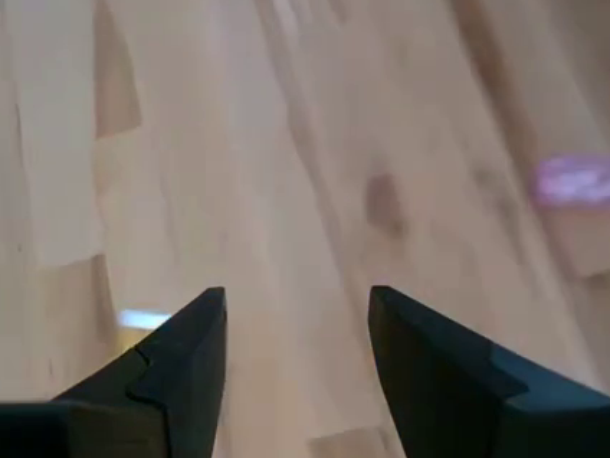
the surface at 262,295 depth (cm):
24.0
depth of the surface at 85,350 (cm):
24.7
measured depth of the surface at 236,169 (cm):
25.5
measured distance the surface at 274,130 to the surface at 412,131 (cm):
7.3
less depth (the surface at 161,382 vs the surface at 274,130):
surface at 161,382
